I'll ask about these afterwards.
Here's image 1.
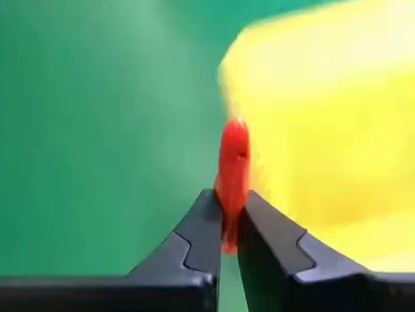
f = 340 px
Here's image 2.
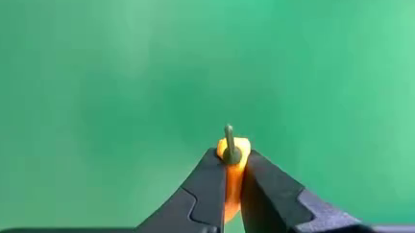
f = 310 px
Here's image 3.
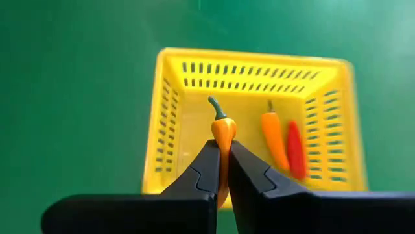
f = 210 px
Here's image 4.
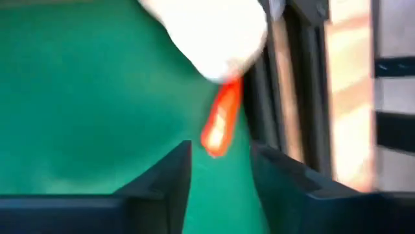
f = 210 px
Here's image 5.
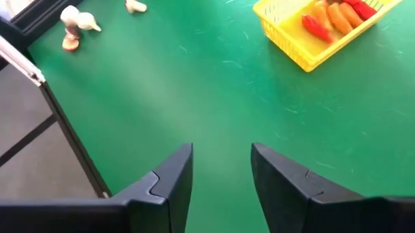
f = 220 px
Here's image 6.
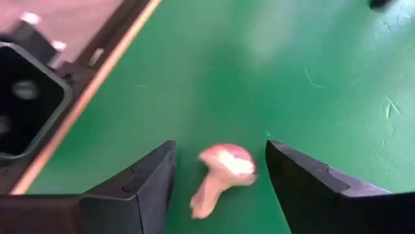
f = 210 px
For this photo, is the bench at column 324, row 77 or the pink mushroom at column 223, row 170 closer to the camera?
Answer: pink mushroom
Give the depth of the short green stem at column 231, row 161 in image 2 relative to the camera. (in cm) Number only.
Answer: 9.3
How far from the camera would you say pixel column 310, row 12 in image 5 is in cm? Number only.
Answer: 32.6
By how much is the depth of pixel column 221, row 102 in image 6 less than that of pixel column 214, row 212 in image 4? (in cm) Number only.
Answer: 4.6
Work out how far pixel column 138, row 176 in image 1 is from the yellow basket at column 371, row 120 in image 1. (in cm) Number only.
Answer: 14.6
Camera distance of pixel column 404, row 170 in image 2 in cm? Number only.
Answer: 19.1
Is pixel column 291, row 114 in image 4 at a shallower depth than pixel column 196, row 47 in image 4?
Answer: Nope.
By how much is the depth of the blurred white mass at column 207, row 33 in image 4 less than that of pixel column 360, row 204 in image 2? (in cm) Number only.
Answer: 7.3
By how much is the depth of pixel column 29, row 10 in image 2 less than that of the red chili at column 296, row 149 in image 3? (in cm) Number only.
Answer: 2.8
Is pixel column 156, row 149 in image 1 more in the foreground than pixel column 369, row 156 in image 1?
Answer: Nope.
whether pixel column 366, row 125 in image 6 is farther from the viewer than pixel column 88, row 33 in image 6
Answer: Nope.
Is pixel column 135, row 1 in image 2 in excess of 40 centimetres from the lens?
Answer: Nope.
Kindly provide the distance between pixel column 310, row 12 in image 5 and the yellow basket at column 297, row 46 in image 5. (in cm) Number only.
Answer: 10.7
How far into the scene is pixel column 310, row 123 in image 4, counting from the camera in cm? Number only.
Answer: 19.3
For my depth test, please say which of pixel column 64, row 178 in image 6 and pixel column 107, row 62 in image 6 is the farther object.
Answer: pixel column 107, row 62 in image 6
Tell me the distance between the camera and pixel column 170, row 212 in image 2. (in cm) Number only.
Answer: 6.4
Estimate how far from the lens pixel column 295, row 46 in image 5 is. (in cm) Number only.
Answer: 26.2
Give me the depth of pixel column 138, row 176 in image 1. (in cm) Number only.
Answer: 22.3
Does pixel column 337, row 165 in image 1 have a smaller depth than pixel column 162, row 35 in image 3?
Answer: Yep.
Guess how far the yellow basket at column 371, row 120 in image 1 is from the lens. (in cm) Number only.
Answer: 19.7
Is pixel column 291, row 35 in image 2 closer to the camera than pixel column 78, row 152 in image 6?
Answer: Nope.
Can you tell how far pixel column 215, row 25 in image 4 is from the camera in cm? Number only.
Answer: 11.7
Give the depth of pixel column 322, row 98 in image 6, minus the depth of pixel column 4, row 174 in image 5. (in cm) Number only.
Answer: -122.3
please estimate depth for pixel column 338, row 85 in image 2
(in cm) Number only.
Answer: 18.3
